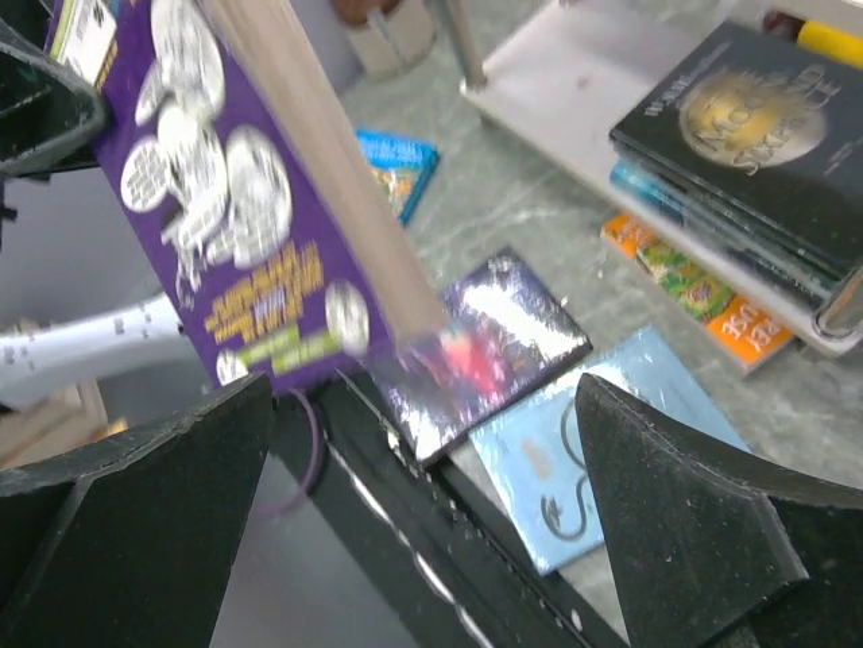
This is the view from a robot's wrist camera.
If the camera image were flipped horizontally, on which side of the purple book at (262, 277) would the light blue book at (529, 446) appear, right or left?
left
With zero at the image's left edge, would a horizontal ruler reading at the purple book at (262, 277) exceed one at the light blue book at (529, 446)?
no
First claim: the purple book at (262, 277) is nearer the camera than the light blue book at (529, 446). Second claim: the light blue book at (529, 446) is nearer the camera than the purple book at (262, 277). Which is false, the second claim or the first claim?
the second claim
